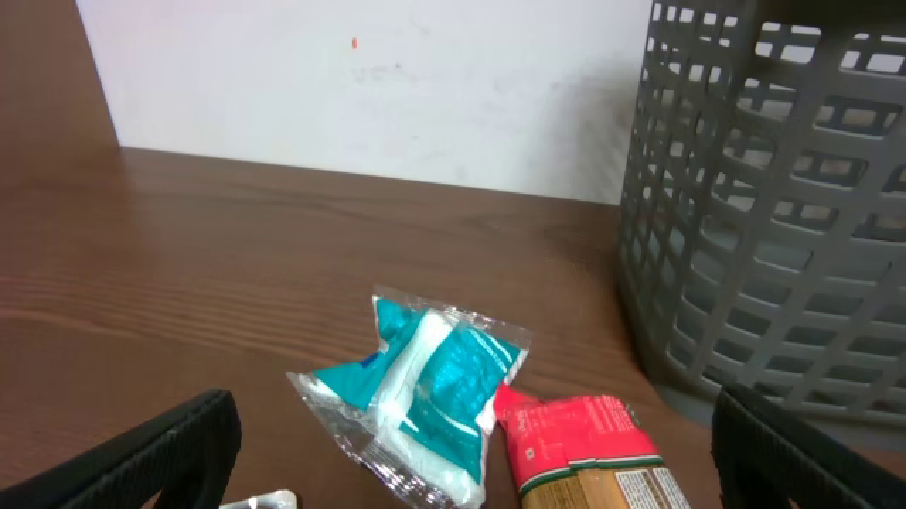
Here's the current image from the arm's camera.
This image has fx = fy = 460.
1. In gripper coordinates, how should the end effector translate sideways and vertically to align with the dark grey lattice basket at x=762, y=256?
15.5 centimetres right, 3.0 centimetres down
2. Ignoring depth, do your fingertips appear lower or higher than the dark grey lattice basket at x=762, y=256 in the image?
lower
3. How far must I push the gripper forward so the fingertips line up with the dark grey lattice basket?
13.6 centimetres
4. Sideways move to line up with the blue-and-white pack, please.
2.7 centimetres left
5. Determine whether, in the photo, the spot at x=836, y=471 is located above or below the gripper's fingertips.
below
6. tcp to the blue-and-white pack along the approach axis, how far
10.2 centimetres
